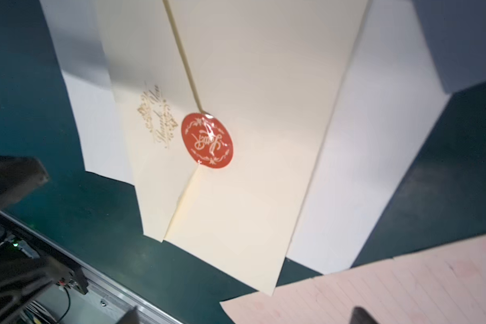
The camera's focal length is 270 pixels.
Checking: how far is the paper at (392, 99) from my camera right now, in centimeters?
9.4 centimeters
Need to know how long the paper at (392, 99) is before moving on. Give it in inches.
4.5 inches
